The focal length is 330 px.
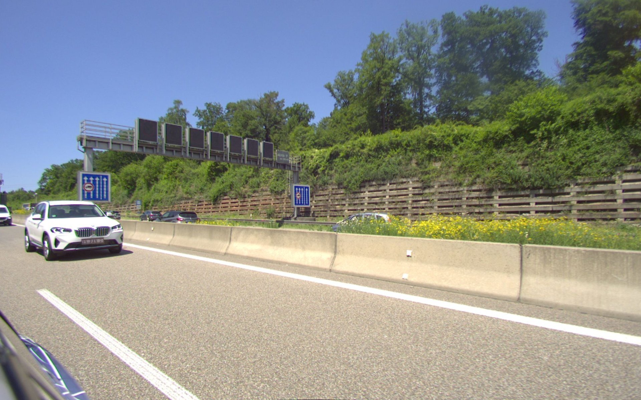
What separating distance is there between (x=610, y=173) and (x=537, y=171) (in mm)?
3990

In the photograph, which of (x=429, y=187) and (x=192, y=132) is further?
(x=429, y=187)

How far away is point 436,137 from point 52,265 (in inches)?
1132

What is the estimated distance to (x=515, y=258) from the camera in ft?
16.4

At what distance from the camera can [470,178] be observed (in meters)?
27.5

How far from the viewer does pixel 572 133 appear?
23.4m

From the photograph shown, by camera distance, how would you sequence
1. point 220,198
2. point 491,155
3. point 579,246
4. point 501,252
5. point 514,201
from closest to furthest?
point 579,246 → point 501,252 → point 514,201 → point 491,155 → point 220,198

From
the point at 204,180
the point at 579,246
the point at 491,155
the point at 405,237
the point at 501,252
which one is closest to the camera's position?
the point at 579,246

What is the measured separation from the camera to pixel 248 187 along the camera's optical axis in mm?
47301

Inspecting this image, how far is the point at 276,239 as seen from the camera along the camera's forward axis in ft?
27.8

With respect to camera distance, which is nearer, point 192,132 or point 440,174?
point 192,132

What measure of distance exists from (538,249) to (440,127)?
27939 mm

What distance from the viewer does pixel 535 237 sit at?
17.4 ft

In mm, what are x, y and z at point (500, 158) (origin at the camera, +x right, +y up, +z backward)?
(14417, 3046, -25905)

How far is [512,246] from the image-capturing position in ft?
16.5

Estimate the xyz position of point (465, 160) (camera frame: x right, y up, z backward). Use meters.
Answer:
(12.60, 3.11, -27.92)

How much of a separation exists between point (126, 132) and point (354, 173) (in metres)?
21.0

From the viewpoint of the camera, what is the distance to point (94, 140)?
72.2ft

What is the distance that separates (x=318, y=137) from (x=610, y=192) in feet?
170

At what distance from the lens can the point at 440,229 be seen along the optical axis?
631 cm

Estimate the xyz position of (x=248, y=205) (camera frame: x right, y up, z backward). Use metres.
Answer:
(-9.28, -0.86, -46.40)

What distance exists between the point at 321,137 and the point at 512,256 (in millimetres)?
65347

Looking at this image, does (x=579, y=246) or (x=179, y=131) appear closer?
(x=579, y=246)
